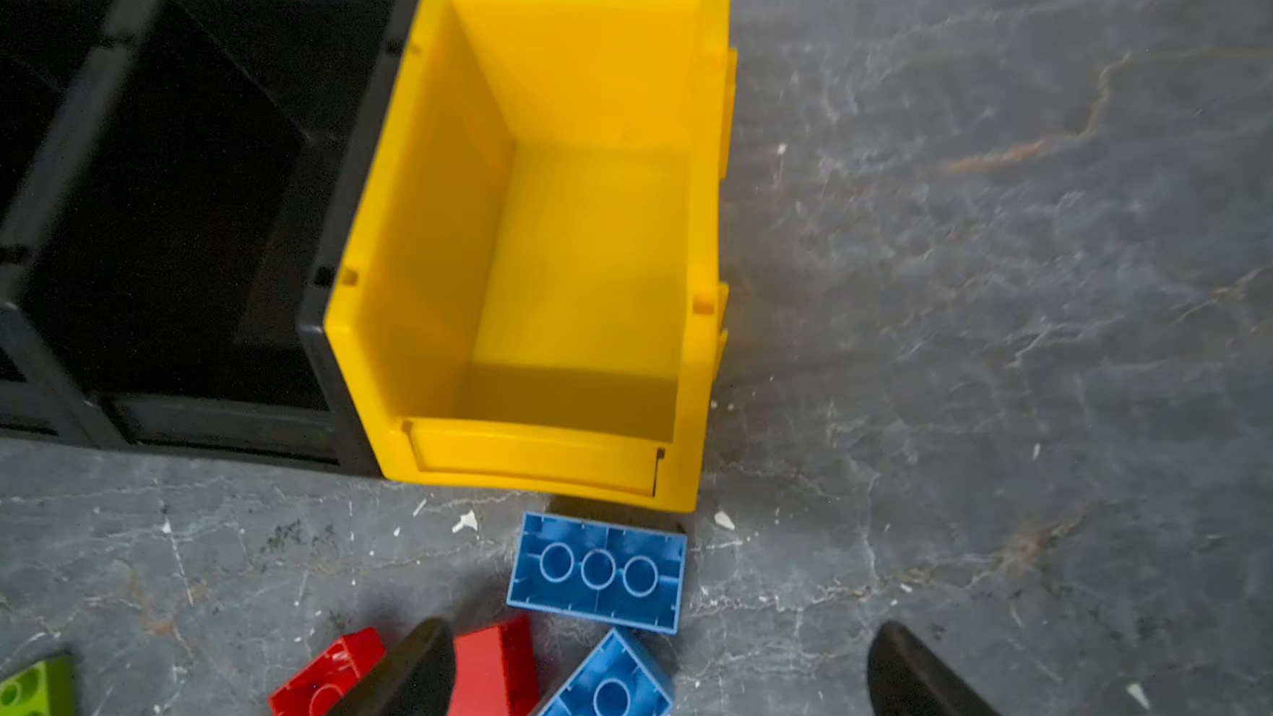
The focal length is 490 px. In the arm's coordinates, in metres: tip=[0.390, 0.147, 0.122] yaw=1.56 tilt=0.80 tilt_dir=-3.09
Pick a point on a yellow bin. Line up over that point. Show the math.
Yellow bin: at (420, 232)
Where the gripper would land: (676, 595)
Error right in the image ≈ -0.092 m
Error up in the image ≈ 0.122 m
Image right, in the arm's axes = (cos(yaw), sin(yaw)) = (cos(1.56), sin(1.56)) = (0.011, 1.000)
Image up, in the arm's axes = (-sin(yaw), cos(yaw)) = (-1.000, 0.011)
Move = error right × image right + error up × image up = -0.092 × (0.011, 1.000) + 0.122 × (-1.000, 0.011) = (-0.123, -0.091) m
New position = tip + move = (0.390, 0.147) + (-0.123, -0.091) = (0.267, 0.056) m
Distance to move = √((-0.123)² + (-0.091)²) = 0.153 m
Lined up already (within 0.02 m)? 0.153 ≥ 0.02, so no
